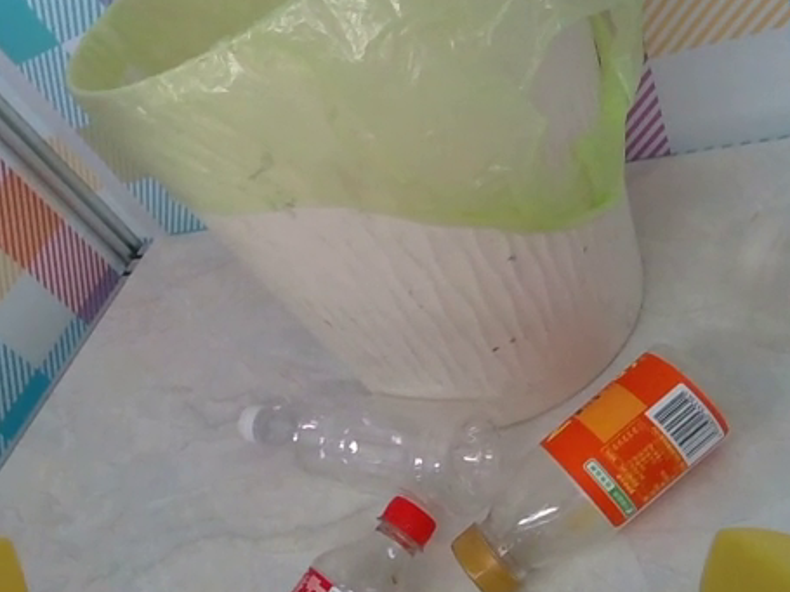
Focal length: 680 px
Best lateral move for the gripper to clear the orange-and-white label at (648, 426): left.
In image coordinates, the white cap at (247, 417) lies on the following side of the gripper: left.
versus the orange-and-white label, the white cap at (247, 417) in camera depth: farther
